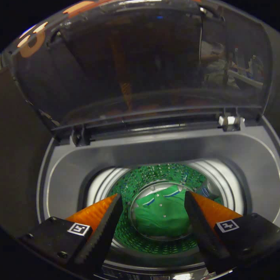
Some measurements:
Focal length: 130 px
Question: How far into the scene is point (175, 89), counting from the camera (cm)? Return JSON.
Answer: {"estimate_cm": 15.9}

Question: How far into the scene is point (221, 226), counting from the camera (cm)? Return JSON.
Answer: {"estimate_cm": 5.7}

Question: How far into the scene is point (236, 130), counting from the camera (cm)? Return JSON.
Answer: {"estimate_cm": 14.5}

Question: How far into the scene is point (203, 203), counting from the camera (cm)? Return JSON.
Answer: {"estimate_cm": 10.2}

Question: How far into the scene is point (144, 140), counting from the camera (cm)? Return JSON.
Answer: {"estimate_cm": 17.1}

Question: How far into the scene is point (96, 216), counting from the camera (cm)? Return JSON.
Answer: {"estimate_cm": 9.3}

